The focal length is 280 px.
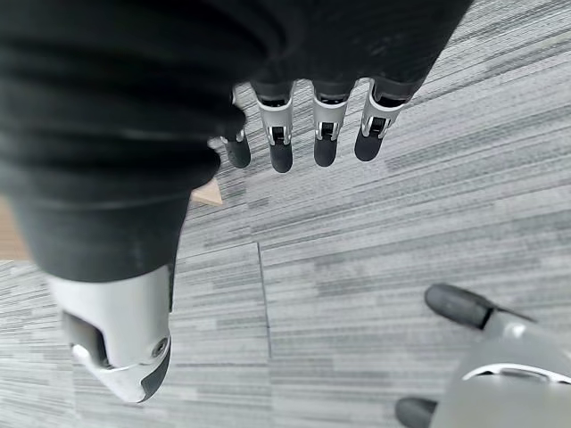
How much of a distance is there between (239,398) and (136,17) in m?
0.866

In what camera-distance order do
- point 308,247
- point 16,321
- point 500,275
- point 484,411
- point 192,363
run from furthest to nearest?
point 16,321 > point 192,363 > point 308,247 > point 500,275 > point 484,411

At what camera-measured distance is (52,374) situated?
130.0 centimetres

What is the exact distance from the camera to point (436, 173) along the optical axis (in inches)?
21.96

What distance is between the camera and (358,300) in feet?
2.022

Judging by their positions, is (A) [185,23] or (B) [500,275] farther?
(B) [500,275]

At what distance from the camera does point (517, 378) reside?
23.2 centimetres

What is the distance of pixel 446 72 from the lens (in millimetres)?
567

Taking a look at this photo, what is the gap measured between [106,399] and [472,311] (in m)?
1.235

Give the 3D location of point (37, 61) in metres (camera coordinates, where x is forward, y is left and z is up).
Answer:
(0.035, 0.029, 0.021)

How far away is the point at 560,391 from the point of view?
8.22 inches

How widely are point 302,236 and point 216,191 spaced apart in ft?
0.909

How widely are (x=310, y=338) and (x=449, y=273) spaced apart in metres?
0.327

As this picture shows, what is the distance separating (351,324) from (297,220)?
0.269 metres

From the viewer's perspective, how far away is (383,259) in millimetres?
596

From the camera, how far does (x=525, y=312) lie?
47.7cm

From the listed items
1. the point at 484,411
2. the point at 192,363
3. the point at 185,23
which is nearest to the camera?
the point at 185,23

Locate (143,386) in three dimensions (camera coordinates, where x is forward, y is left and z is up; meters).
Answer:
(0.108, 0.049, -0.061)

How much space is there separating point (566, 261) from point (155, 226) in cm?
64.8

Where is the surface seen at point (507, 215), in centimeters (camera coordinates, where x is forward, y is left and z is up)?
(49.8, -41.7, 2.0)

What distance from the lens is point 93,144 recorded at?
40 millimetres

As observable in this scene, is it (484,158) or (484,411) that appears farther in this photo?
(484,158)

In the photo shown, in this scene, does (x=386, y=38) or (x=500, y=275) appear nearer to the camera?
(x=386, y=38)
